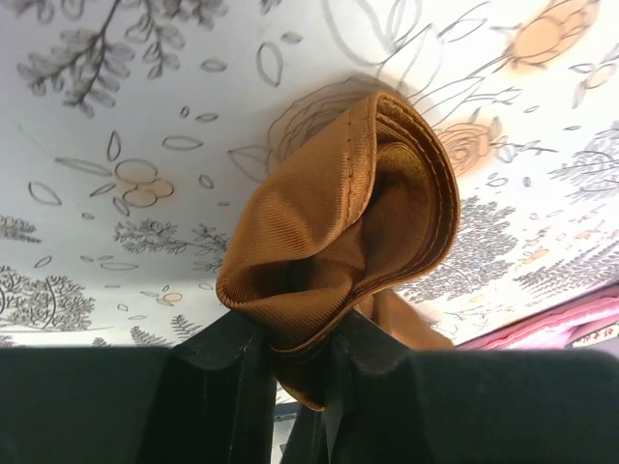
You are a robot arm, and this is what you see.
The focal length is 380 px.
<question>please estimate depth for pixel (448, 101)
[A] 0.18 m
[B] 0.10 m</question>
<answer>B</answer>
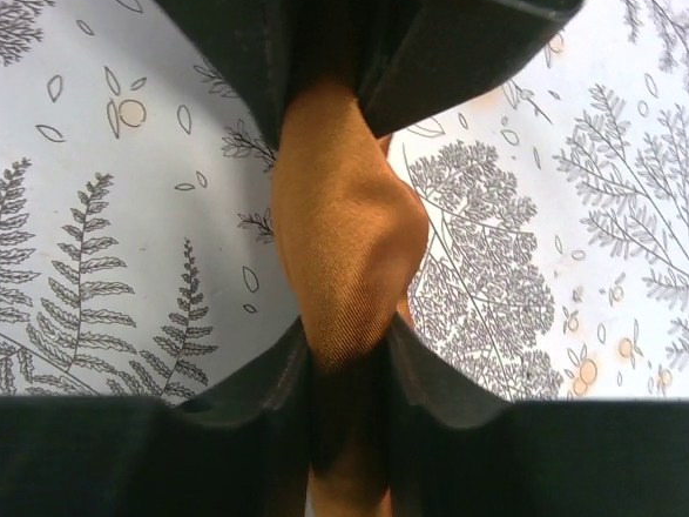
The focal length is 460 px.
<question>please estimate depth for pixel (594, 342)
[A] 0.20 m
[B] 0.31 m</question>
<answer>A</answer>
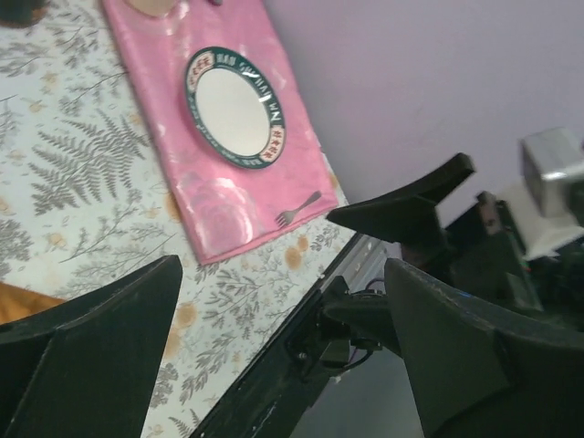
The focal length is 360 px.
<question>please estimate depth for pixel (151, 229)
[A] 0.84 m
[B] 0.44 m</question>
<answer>B</answer>
